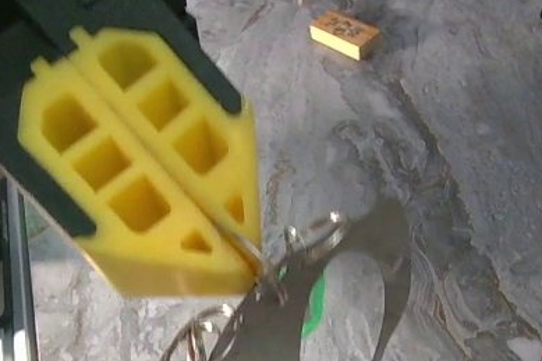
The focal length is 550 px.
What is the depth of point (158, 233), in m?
0.116
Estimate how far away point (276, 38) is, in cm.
52.3
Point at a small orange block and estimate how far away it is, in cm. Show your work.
Position in the image: (343, 34)
Edge pixels: (336, 50), (351, 17)
Size in pixels = √((351 − 336)² + (50 − 17)²) = 36 px
True size ≈ 3.4 cm
Distance = focal length × true size ÷ size in pixels = 550 × 3.4 ÷ 36 = 51.9 cm
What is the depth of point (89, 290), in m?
0.402
